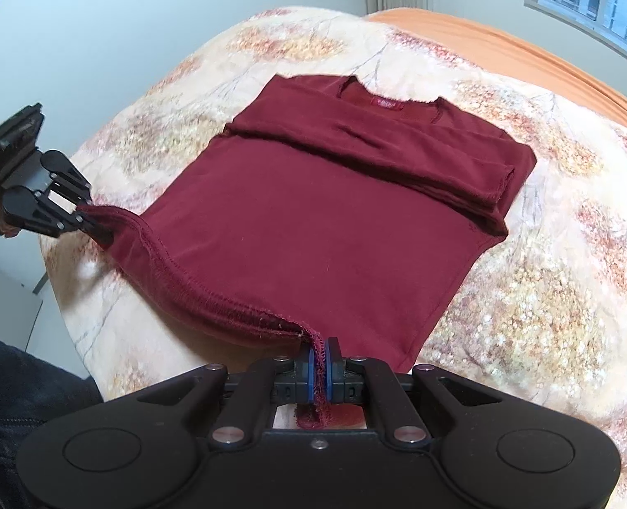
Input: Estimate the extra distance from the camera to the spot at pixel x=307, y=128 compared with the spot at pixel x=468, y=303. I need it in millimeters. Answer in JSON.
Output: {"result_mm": 153}
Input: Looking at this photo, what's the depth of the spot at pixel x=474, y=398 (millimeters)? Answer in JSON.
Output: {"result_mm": 72}
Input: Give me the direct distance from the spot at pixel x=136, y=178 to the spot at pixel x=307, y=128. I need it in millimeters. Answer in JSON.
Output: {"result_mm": 293}
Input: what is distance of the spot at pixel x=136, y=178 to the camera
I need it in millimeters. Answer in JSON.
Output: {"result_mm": 447}
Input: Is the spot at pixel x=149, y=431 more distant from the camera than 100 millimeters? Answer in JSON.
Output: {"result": false}
